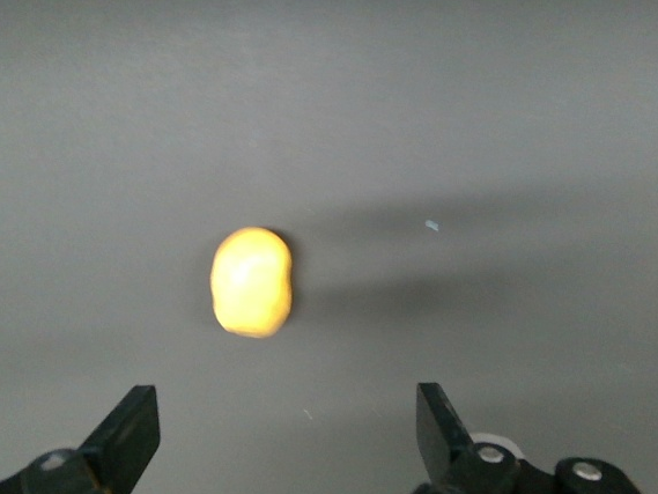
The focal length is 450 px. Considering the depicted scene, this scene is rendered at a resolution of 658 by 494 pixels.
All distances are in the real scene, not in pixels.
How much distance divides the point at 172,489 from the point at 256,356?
7.07 inches

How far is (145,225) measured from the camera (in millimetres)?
396

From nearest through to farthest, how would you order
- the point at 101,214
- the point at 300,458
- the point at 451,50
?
the point at 451,50, the point at 101,214, the point at 300,458

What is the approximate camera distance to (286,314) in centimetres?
38.6

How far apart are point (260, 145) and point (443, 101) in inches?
6.18

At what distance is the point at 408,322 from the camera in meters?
0.419

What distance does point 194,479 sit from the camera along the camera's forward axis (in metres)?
0.460

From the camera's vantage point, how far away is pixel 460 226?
39.8cm

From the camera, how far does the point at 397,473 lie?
1.502ft

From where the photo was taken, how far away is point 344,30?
0.359 meters

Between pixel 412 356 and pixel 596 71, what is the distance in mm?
290

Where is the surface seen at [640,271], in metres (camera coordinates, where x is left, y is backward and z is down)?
(-0.280, -0.408, 0.022)

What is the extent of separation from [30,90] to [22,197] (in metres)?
0.093

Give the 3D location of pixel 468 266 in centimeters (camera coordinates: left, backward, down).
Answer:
(-12.6, -40.6, 1.8)

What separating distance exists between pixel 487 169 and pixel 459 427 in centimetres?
30.4

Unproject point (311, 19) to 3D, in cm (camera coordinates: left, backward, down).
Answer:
(1.4, -35.7, -18.3)

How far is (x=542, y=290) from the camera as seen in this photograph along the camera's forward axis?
41.2cm

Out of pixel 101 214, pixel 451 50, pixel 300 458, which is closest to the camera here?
pixel 451 50

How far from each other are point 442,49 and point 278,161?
162mm

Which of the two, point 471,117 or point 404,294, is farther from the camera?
point 404,294

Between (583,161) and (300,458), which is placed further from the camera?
(300,458)

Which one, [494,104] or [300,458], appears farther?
[300,458]

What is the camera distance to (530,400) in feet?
1.439
